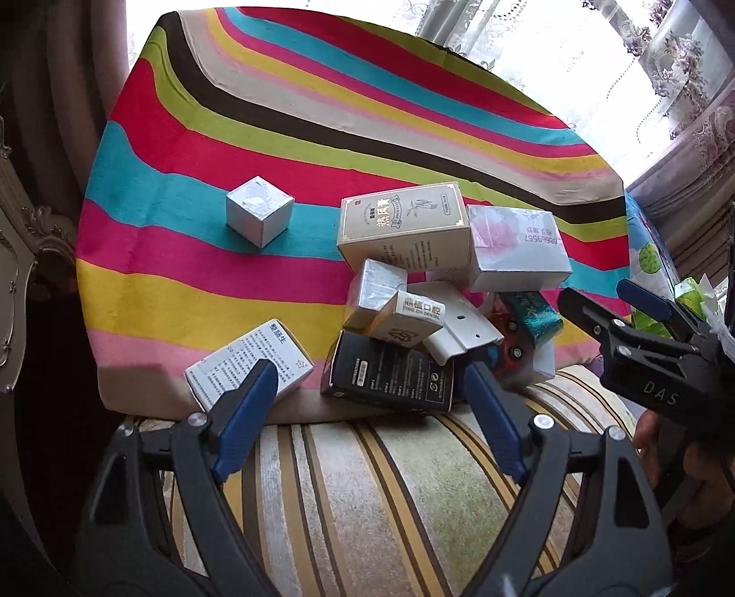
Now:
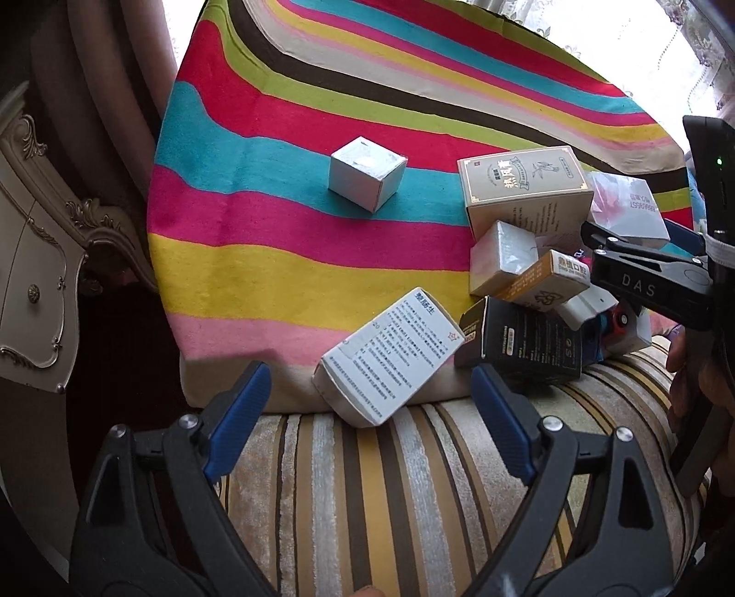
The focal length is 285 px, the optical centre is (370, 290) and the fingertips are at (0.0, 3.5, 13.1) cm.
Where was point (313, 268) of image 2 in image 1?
[201, 297]
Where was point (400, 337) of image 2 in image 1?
[250, 360]
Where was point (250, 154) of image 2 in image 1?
[163, 191]
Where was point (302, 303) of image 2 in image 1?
[188, 327]
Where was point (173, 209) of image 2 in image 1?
[96, 238]
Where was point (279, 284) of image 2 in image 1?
[170, 309]
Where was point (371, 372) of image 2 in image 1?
[221, 387]
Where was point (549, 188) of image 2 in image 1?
[421, 225]
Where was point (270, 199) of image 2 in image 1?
[172, 233]
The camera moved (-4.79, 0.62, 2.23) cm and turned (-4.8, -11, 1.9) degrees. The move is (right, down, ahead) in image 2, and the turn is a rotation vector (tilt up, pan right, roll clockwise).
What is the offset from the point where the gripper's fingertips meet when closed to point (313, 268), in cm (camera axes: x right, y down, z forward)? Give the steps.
In image 1: (201, 297)
Lens distortion: too large to triangulate
Depth ≈ 16.8 cm
Right of the camera = (x − centre x) × depth ÷ focal length = (313 − 370) × 16.8 ÷ 285 = -3.4 cm
Down from the camera = (y − centre y) × depth ÷ focal length = (268 − 290) × 16.8 ÷ 285 = -1.3 cm
From the fingertips = (right, down, depth) − fingertips = (-3.4, -1.3, 16.8) − (0.0, 3.5, 13.1) = (-3.4, -4.8, 3.7) cm
Between the fingers? no
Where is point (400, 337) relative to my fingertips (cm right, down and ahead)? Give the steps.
In image 1: (250, 360)
Lens distortion: too large to triangulate
Depth ≈ 12.6 cm
Right of the camera = (x − centre x) × depth ÷ focal length = (400 − 370) × 12.6 ÷ 285 = 1.3 cm
Down from the camera = (y − centre y) × depth ÷ focal length = (337 − 290) × 12.6 ÷ 285 = 2.1 cm
From the fingertips = (right, down, depth) − fingertips = (1.3, 2.1, 12.6) − (0.0, 3.5, 13.1) = (1.3, -1.4, -0.5) cm
Between the fingers? maybe
